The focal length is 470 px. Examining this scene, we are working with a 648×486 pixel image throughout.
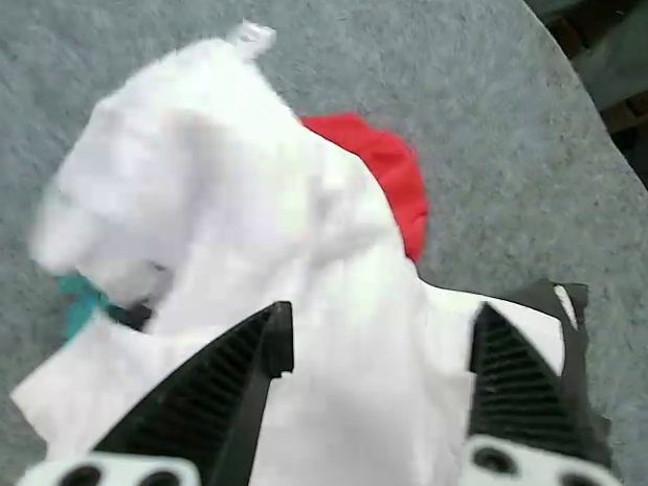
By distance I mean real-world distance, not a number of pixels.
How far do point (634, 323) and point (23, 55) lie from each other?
1.366 ft

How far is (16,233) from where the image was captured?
238 mm

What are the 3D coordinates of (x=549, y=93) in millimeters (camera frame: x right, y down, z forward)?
(159, -106, 340)

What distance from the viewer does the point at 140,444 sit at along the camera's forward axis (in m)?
0.080

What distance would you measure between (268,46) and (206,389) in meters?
0.243

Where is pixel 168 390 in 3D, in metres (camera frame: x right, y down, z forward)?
(-0.030, 0.028, 0.092)

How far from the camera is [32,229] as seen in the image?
240mm

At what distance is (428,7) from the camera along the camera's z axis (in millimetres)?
322

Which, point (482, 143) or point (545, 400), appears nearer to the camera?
point (545, 400)

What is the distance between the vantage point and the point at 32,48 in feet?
0.822

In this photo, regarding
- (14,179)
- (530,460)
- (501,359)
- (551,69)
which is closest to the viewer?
(530,460)

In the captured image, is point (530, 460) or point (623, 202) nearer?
point (530, 460)

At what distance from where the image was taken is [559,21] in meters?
0.839

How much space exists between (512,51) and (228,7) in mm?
196

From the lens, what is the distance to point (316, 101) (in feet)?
0.956

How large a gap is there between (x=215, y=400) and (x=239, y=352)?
0.016 m

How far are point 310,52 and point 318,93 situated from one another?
2.6 cm

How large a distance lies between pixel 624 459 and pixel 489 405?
1.015ft

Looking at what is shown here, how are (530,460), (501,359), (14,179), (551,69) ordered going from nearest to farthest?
1. (530,460)
2. (501,359)
3. (14,179)
4. (551,69)

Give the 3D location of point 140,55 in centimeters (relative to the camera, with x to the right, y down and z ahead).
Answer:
(-10.3, -10.5, 26.6)

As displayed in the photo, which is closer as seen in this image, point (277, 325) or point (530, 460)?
point (530, 460)

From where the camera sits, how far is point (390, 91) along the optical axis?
1.004ft

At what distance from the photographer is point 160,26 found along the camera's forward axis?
10.68 inches
